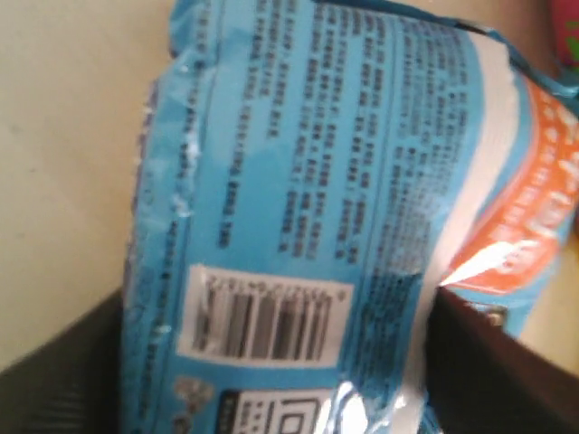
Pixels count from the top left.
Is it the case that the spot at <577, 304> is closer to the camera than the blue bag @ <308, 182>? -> no
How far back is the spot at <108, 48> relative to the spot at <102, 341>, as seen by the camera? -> 2.4 centimeters
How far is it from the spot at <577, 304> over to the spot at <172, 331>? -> 18.9 centimeters
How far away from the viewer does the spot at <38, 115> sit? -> 10.6 centimeters
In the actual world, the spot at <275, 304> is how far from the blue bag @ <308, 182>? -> 2.4 centimeters
